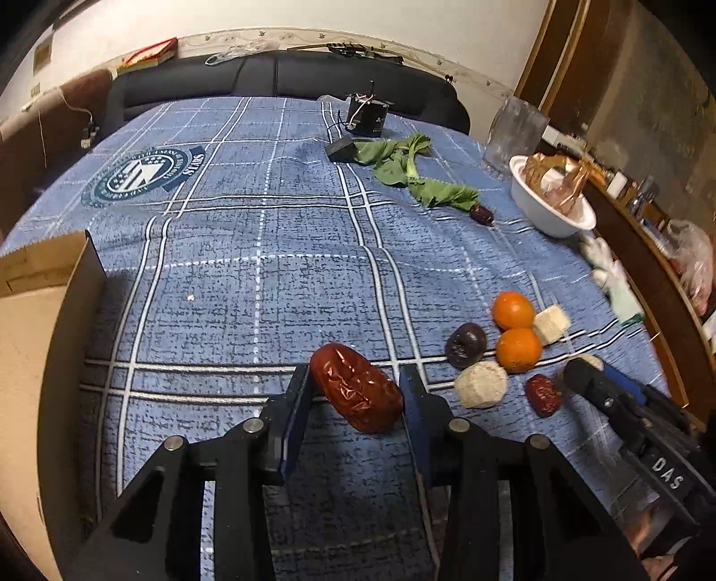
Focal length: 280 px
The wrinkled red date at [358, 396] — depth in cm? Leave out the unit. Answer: 10.4
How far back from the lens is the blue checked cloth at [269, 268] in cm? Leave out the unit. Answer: 16.1
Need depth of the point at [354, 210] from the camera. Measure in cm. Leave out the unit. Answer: 21.7
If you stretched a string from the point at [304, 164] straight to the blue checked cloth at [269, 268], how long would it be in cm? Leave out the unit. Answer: 15.2
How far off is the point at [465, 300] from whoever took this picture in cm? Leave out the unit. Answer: 18.3
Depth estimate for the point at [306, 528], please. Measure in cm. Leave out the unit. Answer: 8.3
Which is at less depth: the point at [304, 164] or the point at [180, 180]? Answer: point at [180, 180]
